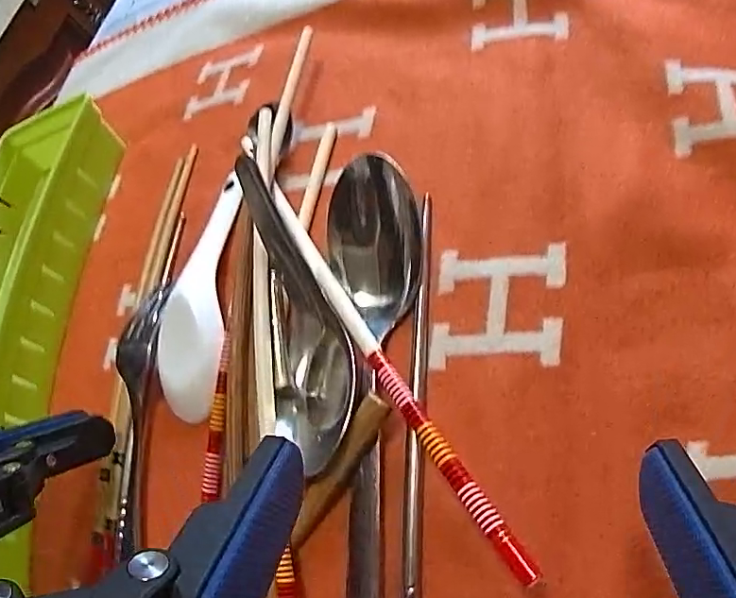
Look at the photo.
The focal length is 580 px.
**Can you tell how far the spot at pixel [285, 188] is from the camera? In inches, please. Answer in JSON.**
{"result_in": 10.3}

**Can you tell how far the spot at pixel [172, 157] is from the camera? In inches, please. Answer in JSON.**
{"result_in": 12.4}

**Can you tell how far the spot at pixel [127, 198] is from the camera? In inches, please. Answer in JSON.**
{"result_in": 12.7}

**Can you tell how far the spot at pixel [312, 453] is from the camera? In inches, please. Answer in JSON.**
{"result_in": 7.6}

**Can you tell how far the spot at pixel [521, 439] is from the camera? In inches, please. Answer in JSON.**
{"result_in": 6.9}

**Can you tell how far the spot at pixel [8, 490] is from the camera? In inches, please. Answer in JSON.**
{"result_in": 6.7}

